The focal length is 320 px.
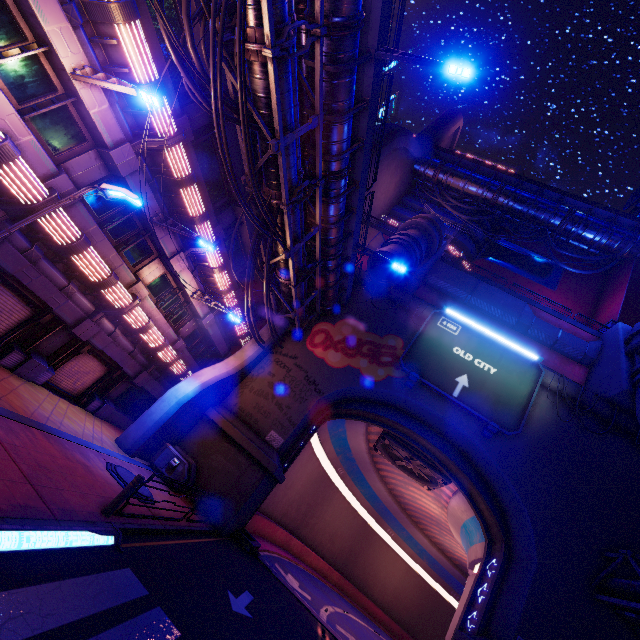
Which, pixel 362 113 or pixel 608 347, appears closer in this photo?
pixel 362 113

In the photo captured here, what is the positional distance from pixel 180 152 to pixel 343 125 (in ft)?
20.6

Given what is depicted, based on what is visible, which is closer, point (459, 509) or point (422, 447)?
point (422, 447)

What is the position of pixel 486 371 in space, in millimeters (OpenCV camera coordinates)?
(10463, 3236, 20109)

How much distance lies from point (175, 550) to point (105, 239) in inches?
430

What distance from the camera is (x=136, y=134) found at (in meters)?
11.3

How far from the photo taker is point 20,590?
449 centimetres

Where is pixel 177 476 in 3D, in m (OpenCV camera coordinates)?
(-6.80, 7.47, 15.28)

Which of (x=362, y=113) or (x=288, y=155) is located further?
(x=362, y=113)

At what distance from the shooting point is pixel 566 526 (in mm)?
16141

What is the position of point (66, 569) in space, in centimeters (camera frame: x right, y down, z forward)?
(-440, 433, 555)

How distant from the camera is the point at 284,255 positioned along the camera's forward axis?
1482 centimetres

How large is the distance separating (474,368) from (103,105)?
71.1 ft

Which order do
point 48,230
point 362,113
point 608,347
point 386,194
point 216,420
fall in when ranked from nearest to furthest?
point 48,230 < point 362,113 < point 216,420 < point 608,347 < point 386,194

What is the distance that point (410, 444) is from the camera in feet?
77.6

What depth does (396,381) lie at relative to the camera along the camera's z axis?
20391mm

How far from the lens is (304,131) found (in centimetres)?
1136

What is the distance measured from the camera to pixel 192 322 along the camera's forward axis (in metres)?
19.0

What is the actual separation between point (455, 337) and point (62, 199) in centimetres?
2109

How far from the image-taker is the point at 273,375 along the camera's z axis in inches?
810

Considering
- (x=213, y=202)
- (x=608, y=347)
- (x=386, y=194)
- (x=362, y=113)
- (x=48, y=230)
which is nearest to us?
(x=48, y=230)

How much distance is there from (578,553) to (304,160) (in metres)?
23.1

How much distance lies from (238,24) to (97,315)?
11.4 m
